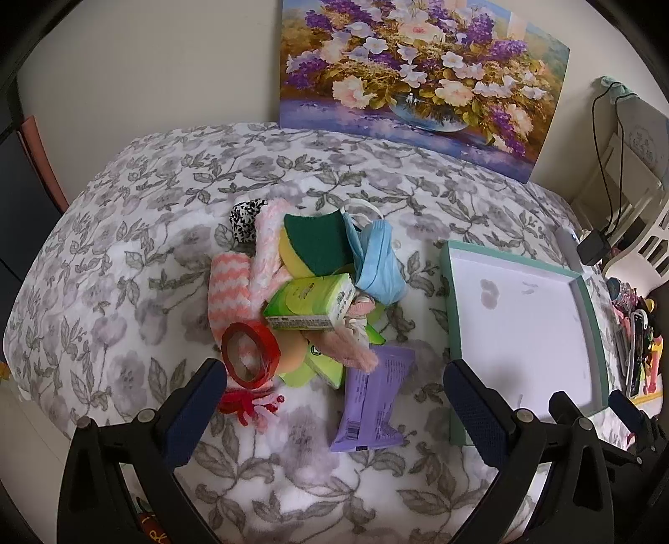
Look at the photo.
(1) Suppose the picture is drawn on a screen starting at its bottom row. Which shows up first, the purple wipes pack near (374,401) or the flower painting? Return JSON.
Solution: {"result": "the purple wipes pack"}
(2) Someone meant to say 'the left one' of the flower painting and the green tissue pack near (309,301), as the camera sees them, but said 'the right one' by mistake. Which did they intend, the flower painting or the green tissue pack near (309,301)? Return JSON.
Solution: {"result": "the green tissue pack"}
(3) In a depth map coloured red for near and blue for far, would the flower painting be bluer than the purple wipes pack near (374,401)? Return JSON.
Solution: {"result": "yes"}
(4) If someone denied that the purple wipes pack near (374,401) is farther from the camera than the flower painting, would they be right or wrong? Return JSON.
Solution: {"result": "right"}
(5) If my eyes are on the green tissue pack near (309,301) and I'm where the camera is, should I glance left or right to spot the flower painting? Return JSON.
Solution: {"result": "right"}
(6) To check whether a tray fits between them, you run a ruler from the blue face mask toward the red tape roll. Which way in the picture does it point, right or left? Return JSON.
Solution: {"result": "left"}
